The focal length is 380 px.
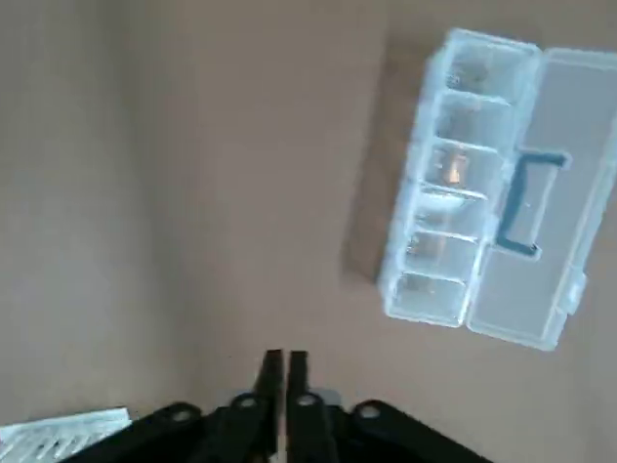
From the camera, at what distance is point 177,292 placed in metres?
0.59

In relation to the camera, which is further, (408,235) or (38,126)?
(38,126)

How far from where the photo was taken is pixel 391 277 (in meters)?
0.50

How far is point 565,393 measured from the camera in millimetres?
629

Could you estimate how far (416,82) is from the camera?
0.53 m

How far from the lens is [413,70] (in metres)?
0.52

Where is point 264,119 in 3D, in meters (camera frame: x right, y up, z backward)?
(-0.063, 0.159, -0.538)

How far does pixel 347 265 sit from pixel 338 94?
0.822ft

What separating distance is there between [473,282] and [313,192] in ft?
0.82

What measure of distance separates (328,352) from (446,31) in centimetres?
50.4

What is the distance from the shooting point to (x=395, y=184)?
1.826ft

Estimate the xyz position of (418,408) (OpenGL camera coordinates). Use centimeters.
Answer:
(18.6, -30.1, -63.4)

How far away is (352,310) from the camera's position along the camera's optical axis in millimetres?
598

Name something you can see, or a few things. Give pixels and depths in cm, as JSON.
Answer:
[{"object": "box", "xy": [448, 208], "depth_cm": 51.2}]

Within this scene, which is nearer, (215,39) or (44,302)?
(215,39)

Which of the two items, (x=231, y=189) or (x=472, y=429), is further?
(x=472, y=429)

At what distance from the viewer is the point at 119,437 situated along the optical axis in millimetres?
94

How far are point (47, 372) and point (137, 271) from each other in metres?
0.24
